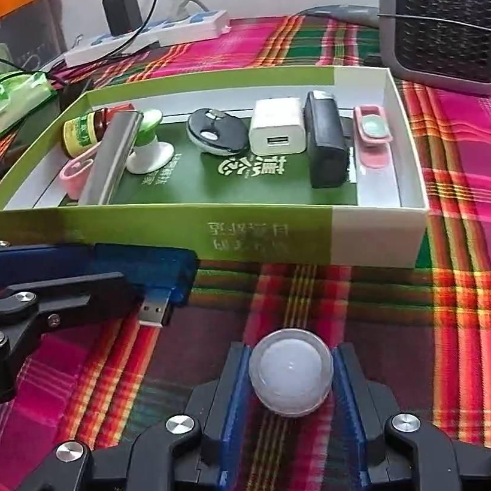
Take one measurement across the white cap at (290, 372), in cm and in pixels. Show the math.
True span ≈ 2.9 cm
Edge pixels: (290, 329), (290, 417)
Span in the image = 417 − 329 = 88 px
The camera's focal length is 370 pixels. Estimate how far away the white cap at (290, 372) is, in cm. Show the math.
Depth = focal length × true span ÷ span in the image = 370 × 2.9 ÷ 88 = 12.2 cm
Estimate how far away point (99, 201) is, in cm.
17.3
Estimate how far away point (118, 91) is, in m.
0.24
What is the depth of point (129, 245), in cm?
15.9
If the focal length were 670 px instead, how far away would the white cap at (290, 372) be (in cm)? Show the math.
Depth = focal length × true span ÷ span in the image = 670 × 2.9 ÷ 88 = 22.1 cm
